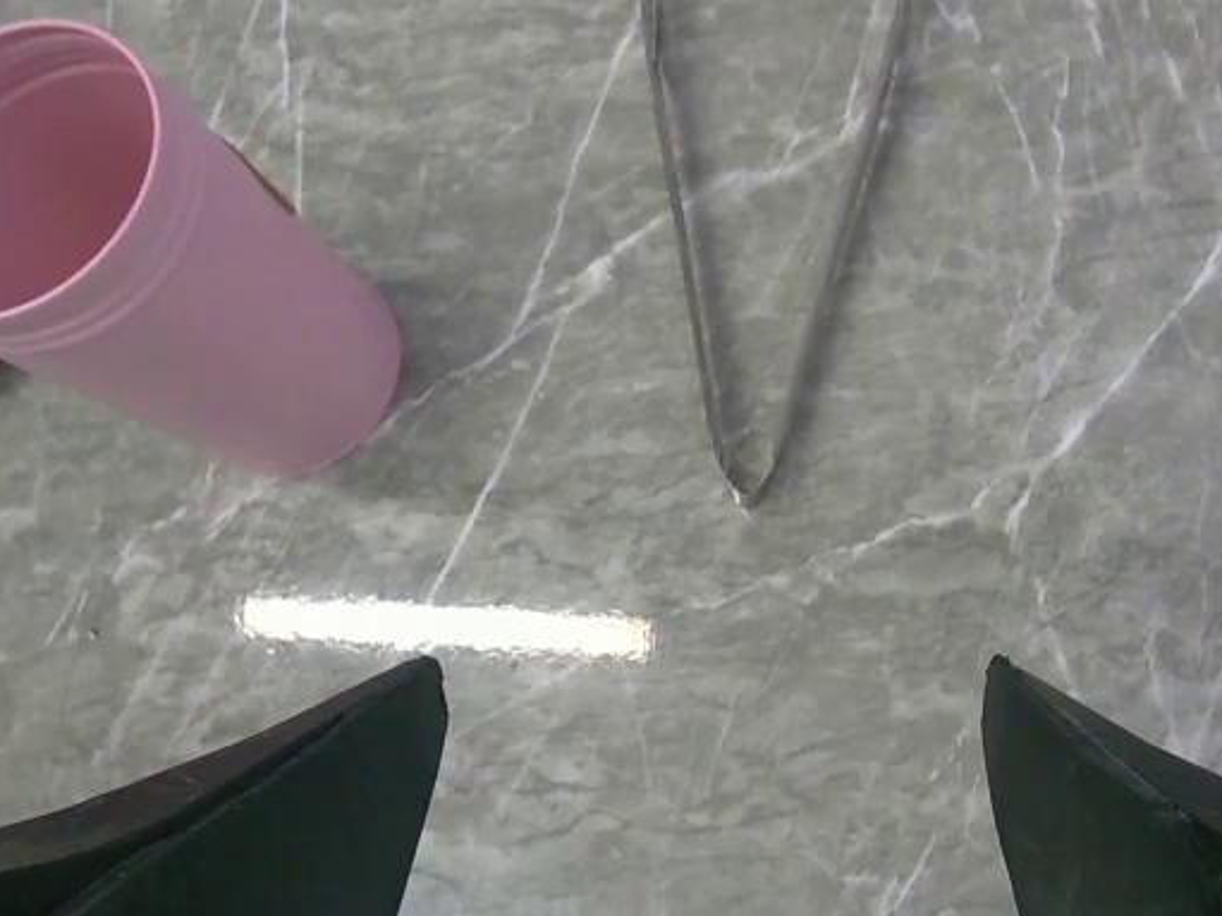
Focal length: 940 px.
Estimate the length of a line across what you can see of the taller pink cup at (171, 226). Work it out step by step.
Real span ≈ 10.2 cm
Opposite edges: (95, 397), (213, 133)
Apparent span = √((213 − 95)² + (397 − 133)²) = 289 px
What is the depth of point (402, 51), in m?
0.471
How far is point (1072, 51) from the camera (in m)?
0.428
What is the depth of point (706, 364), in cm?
41.7
